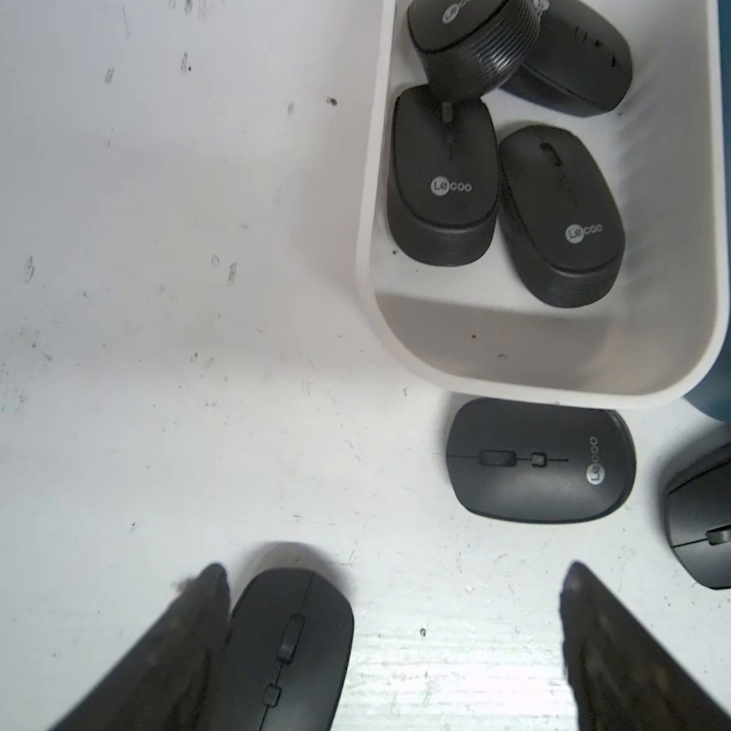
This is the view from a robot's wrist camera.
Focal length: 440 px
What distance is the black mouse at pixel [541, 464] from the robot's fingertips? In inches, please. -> Roughly 5.3 in
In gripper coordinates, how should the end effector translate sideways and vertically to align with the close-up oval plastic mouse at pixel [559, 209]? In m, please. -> 0.086 m to the right, 0.039 m up
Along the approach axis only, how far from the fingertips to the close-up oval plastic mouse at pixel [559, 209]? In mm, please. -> Roughly 166 mm
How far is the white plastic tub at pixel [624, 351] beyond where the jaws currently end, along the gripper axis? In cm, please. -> Roughly 14.4 cm
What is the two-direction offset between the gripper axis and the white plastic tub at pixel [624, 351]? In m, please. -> 0.124 m to the right, 0.027 m down
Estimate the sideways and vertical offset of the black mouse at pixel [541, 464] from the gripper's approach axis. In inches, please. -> 2.8 in to the right, 2.3 in down
